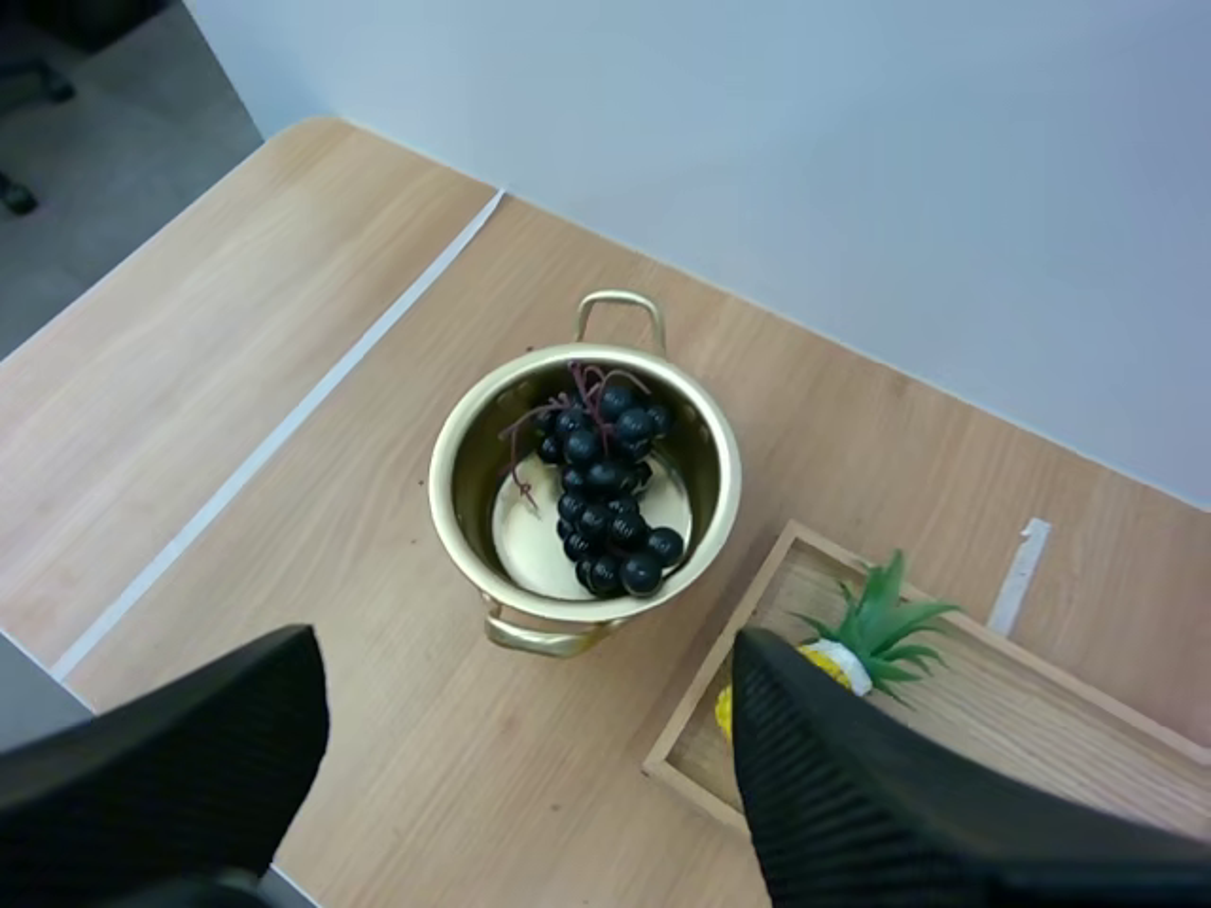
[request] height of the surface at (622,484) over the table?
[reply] around 5.6 centimeters
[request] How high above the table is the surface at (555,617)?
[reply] around 7.9 centimeters
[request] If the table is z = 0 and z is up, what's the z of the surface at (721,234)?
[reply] around 5.2 centimeters
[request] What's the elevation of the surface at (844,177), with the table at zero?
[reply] around 13.2 centimeters
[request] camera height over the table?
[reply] around 41.9 centimeters
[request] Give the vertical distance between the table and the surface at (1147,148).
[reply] around 20.1 centimeters
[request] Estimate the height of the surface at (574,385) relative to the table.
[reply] around 5.1 centimeters
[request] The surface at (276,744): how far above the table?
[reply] around 31.4 centimeters
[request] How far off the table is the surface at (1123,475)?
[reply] around 0.0 centimeters
